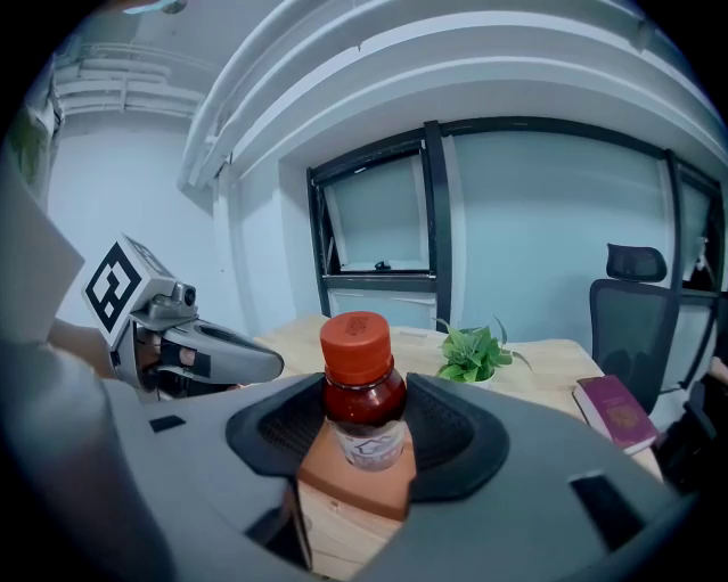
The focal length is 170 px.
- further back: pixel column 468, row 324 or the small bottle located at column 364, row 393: Pixel column 468, row 324
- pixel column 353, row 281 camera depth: 122cm
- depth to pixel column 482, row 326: 89cm
